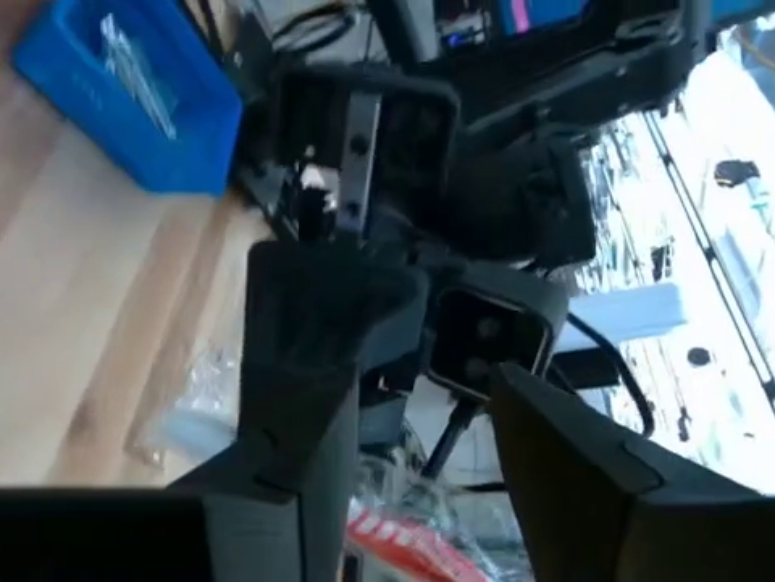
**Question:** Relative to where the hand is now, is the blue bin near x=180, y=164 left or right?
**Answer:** Left

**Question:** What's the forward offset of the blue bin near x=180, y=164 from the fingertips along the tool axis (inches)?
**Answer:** 10.9 in

